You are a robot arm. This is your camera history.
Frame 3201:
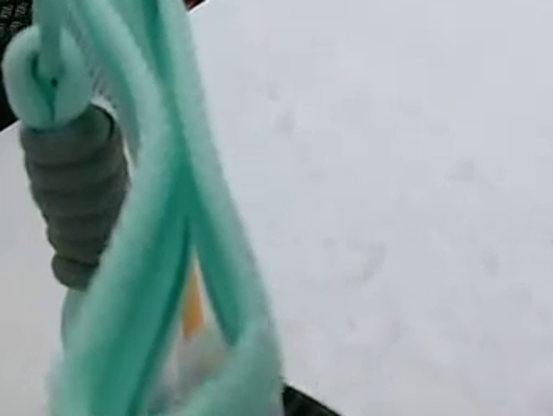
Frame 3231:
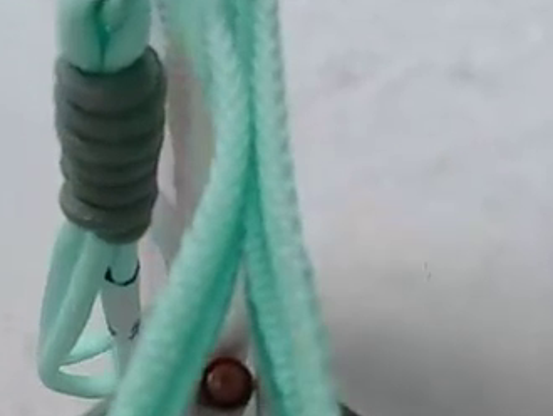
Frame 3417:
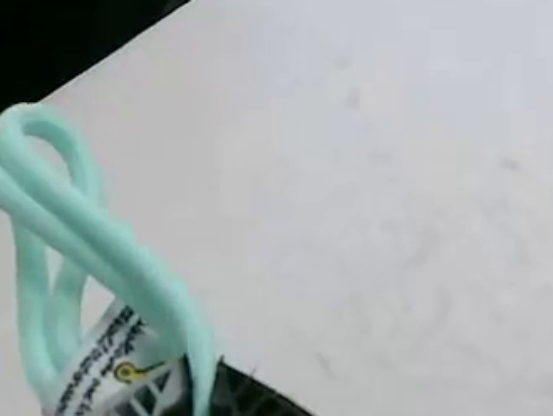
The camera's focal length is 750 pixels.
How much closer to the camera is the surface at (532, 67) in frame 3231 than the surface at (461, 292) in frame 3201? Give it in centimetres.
4.2 cm
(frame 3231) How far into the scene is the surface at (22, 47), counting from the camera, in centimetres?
32.1 cm
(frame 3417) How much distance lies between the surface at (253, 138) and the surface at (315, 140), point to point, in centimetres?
3.7 cm
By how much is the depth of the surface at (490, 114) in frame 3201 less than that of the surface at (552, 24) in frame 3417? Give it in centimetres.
13.1 cm
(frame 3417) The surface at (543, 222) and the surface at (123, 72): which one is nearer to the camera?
The surface at (543, 222)
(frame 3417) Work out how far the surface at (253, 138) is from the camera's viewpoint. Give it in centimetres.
45.0 cm
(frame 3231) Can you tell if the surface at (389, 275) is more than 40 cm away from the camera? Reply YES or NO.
NO
